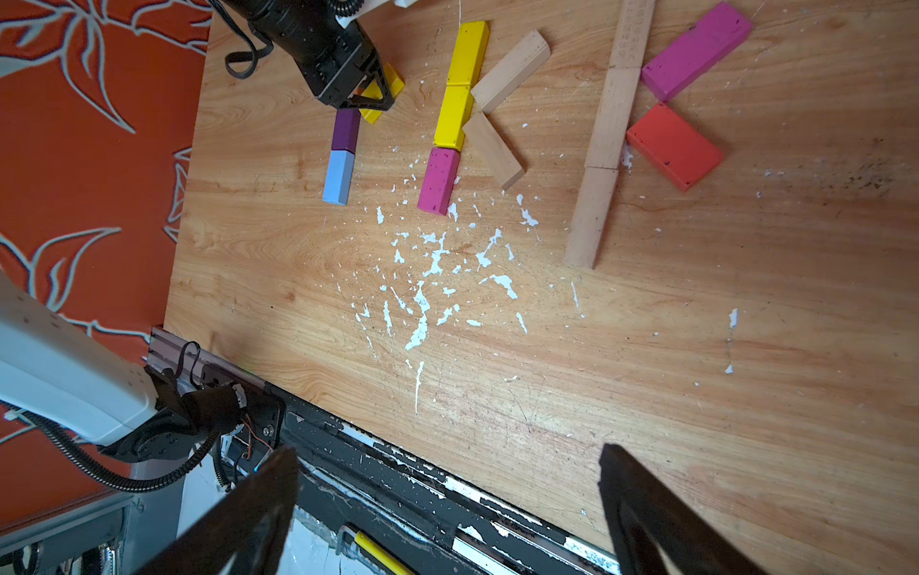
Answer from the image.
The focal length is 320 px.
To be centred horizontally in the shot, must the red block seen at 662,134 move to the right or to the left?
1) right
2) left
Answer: 2) left
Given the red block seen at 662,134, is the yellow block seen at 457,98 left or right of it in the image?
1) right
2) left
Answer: 2) left
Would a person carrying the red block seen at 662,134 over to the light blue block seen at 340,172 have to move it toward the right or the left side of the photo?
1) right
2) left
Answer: 2) left
